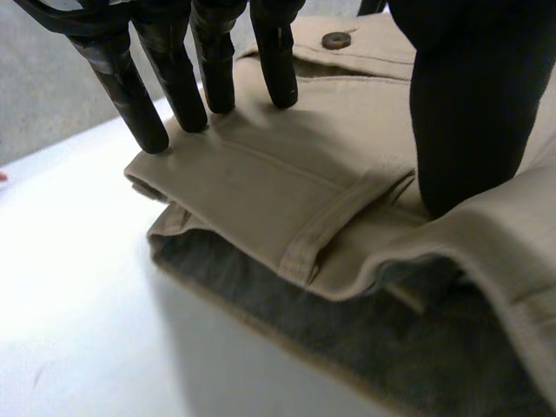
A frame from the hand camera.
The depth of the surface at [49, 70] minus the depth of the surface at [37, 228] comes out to 24 cm.
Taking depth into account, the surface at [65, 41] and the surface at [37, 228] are 39 cm apart.
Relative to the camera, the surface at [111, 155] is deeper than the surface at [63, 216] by 11 cm.
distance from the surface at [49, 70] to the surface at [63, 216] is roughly 37 cm
